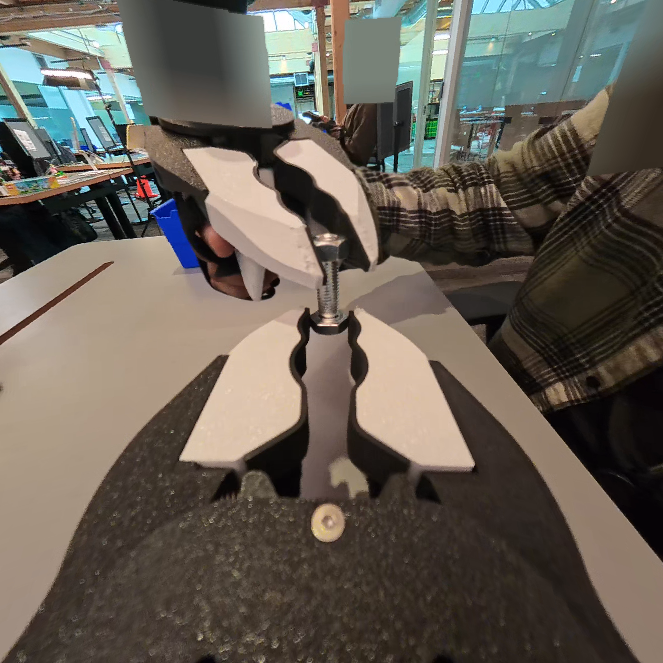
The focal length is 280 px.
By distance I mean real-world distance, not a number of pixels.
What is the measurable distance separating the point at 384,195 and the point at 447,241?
9.3cm

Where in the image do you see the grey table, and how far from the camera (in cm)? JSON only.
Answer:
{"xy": [107, 358], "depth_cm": 31.8}

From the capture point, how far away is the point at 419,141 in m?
4.442

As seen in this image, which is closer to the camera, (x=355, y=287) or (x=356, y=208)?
(x=356, y=208)

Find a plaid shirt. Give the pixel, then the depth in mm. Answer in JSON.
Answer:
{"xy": [574, 287], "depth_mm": 273}

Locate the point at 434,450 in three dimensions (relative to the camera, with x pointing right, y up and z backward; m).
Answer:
(0.025, -0.028, -0.066)

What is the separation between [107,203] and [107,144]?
1186 mm

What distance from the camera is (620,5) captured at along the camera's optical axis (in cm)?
226.6

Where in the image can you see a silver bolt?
[328,283]

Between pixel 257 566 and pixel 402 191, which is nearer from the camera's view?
pixel 257 566

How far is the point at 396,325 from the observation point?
0.329m

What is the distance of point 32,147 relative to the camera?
242.7 centimetres

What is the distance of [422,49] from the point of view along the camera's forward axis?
157.44 inches

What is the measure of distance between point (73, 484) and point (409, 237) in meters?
0.363

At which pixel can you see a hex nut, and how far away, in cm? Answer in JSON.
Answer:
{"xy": [328, 323], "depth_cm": 12.6}

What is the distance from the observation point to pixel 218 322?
0.362 meters

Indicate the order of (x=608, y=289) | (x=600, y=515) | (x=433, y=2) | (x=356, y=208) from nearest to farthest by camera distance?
(x=356, y=208) → (x=600, y=515) → (x=608, y=289) → (x=433, y=2)

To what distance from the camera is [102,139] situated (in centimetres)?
319.0

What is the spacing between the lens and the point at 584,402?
0.915ft

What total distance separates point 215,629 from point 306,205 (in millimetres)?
144

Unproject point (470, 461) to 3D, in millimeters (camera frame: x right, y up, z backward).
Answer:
(32, -30, -64)
